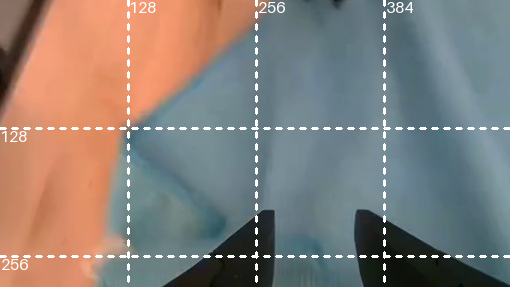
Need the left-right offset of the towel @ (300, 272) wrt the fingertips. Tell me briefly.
Estimate: 0.005 m to the left.
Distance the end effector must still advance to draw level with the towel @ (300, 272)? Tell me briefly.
About 0.037 m.
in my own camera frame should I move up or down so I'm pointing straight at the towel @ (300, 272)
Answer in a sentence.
I'd say down.
